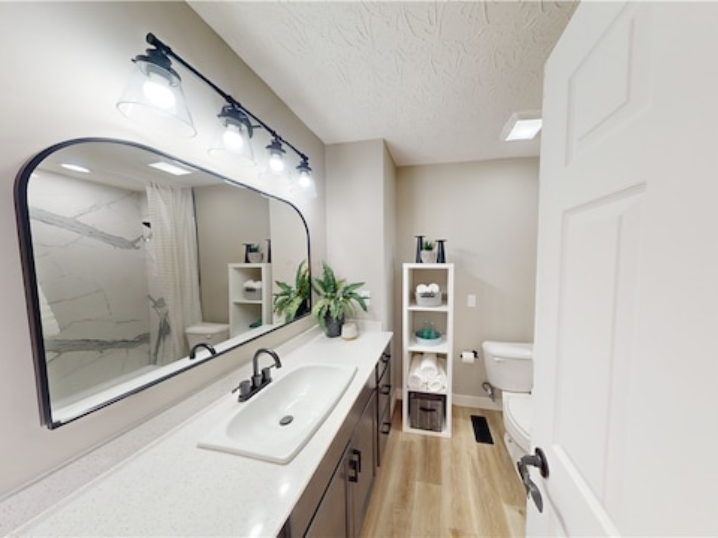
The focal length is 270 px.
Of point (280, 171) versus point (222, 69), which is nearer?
point (222, 69)

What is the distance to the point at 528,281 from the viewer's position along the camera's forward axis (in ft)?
6.48

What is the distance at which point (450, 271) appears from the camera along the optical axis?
1800 millimetres

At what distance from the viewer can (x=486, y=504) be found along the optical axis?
1370 millimetres

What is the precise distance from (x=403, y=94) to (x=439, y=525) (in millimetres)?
2224

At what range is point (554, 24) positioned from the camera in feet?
2.88

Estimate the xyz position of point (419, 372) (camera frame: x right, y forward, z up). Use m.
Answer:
(0.49, 1.93, -0.77)

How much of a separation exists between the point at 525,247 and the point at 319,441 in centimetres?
198

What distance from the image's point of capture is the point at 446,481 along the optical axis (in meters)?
1.53

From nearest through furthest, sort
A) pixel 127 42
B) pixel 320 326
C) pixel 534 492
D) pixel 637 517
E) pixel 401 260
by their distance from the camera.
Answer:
1. pixel 637 517
2. pixel 534 492
3. pixel 127 42
4. pixel 320 326
5. pixel 401 260

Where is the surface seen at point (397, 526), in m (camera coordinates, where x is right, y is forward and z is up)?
(0.23, 1.35, -1.32)

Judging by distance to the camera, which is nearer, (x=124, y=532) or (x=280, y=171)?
(x=124, y=532)

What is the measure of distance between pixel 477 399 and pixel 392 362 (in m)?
0.82

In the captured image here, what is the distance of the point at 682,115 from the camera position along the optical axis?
0.27m

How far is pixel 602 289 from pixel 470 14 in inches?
41.9

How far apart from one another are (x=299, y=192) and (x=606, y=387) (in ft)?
5.35

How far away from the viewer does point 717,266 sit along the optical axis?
0.24 m

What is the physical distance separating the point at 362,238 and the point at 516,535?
185cm

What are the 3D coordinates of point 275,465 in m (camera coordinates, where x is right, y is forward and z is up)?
(-0.21, 0.81, -0.55)

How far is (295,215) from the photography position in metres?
1.70

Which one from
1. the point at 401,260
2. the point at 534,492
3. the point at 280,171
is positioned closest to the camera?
the point at 534,492

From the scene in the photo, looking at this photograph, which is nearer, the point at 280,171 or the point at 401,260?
the point at 280,171

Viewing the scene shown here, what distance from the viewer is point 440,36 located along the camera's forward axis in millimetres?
1004
